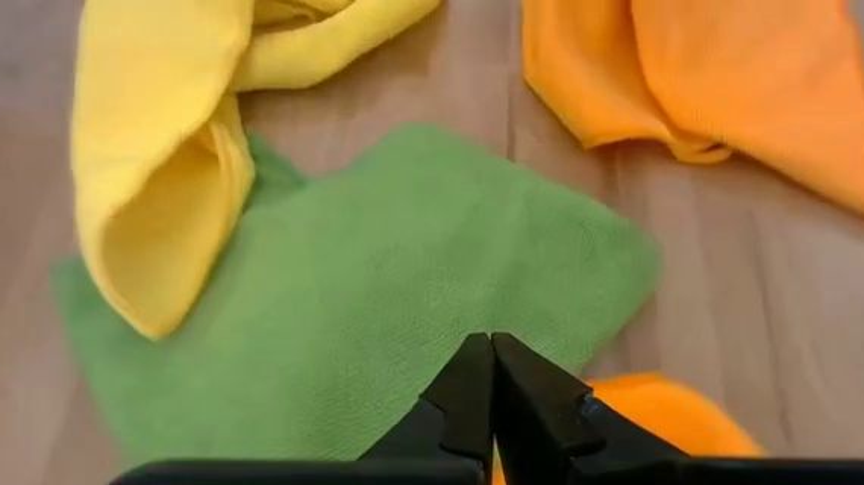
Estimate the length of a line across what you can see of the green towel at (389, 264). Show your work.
Actual size ≈ 22.1 cm
Opposite edges: (88, 383), (575, 192)
Size in the image = √((575 − 88)² + (383 − 192)²) = 523 px
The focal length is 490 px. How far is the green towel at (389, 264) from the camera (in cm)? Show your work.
Depth = focal length × actual size / size in the image = 490 × 22.1 / 523 = 20.7 cm
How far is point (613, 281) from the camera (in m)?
0.197
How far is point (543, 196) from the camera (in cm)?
20.1
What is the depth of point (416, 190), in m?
0.207
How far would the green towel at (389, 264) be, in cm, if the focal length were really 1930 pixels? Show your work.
Depth = focal length × actual size / size in the image = 1930 × 22.1 / 523 = 81.6 cm
